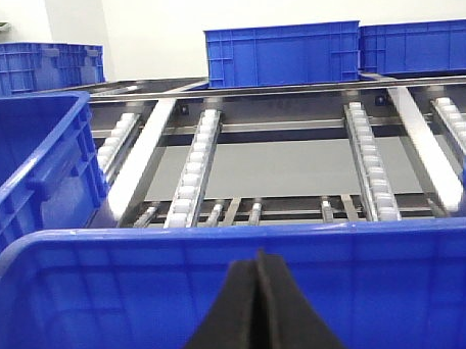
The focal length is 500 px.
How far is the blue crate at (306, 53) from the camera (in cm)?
130.2
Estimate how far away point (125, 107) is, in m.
1.021
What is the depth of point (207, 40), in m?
1.303
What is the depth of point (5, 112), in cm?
70.1
